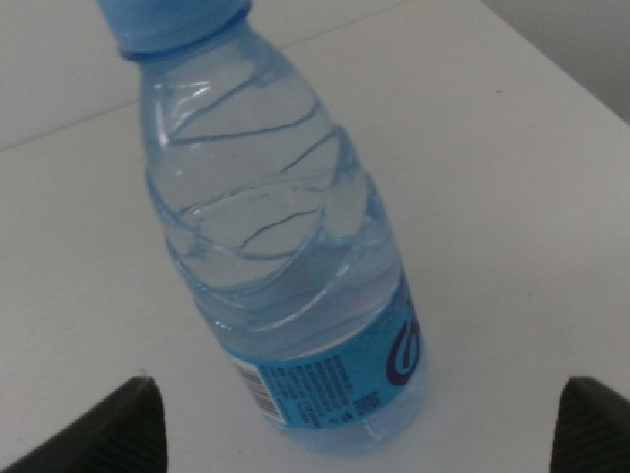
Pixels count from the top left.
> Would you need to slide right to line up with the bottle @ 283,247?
no
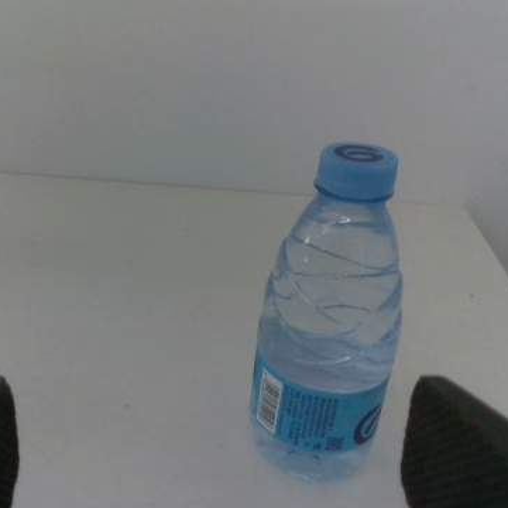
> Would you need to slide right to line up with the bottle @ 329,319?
yes
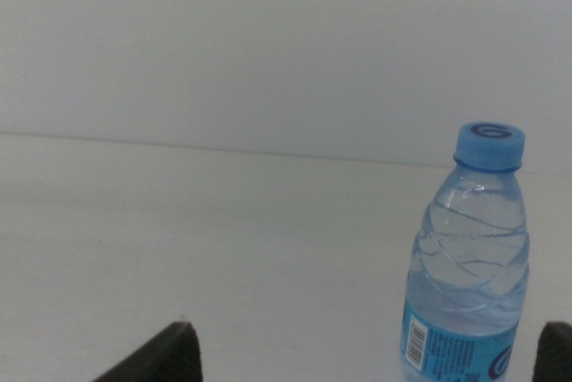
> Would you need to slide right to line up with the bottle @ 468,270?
yes
